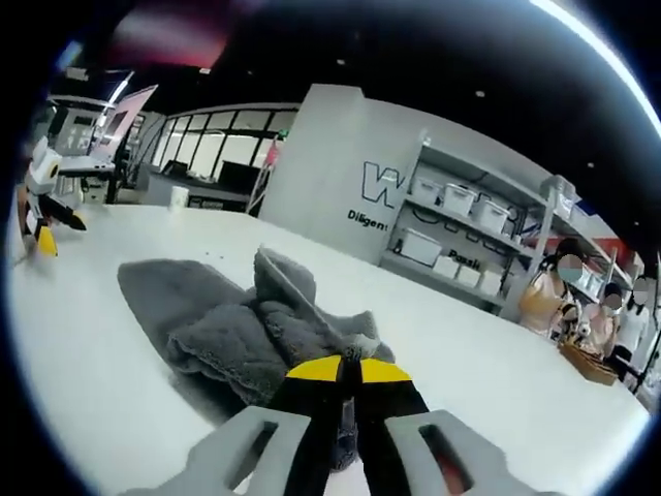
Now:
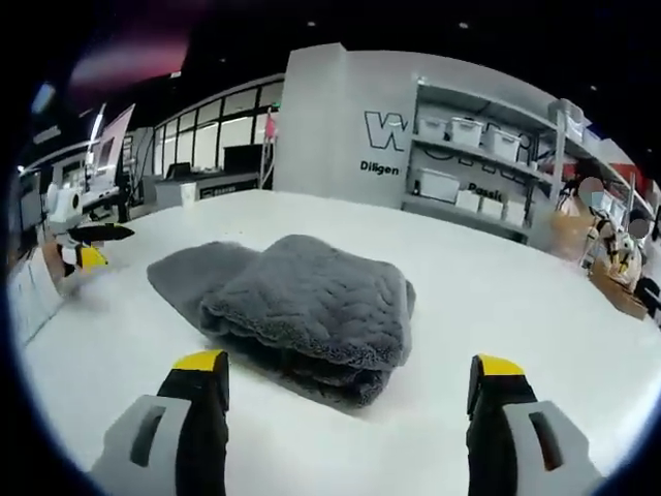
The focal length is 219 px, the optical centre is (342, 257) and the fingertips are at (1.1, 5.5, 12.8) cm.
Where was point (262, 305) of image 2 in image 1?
[242, 348]
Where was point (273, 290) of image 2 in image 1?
[255, 334]
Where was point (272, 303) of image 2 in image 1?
[252, 346]
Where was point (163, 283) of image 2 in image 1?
[133, 291]
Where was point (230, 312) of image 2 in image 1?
[204, 352]
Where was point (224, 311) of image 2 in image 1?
[197, 350]
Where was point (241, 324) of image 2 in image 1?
[215, 368]
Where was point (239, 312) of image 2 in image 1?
[214, 354]
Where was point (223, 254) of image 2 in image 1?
[201, 279]
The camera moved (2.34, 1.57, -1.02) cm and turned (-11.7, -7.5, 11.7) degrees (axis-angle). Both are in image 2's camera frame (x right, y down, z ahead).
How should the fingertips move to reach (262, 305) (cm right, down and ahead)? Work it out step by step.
In image 1: (242, 348)
Lens distortion: too large to triangulate
Estimated depth ≈ 15.7 cm
Right of the camera ≈ -6.1 cm
Down from the camera ≈ 3.6 cm
From the fingertips = (right, down, depth) - fingertips = (-6.1, 3.6, 15.7) - (1.1, 5.5, 12.8) = (-7.2, -1.9, 2.9) cm
Between the fingers? no
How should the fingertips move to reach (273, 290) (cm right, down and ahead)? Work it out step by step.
In image 1: (255, 334)
Lens distortion: too large to triangulate
Estimated depth ≈ 17.3 cm
Right of the camera ≈ -5.7 cm
Down from the camera ≈ 2.7 cm
From the fingertips = (right, down, depth) - fingertips = (-5.7, 2.7, 17.3) - (1.1, 5.5, 12.8) = (-6.8, -2.8, 4.5) cm
Between the fingers? no
